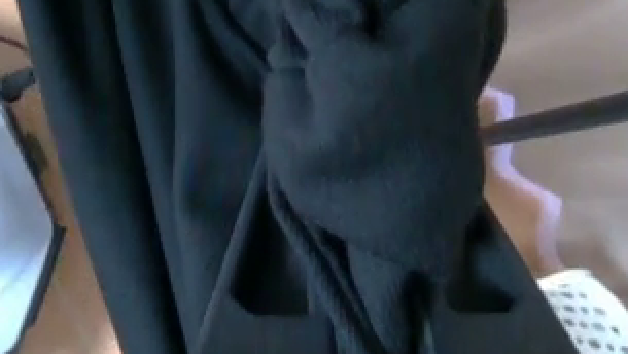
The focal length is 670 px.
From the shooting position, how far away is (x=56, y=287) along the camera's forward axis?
3.256 feet

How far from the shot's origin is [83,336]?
1013 millimetres

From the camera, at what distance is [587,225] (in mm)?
1178

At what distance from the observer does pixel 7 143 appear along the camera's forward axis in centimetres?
74.4

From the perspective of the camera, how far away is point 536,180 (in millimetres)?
1254

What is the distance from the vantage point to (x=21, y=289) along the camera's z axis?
758 millimetres
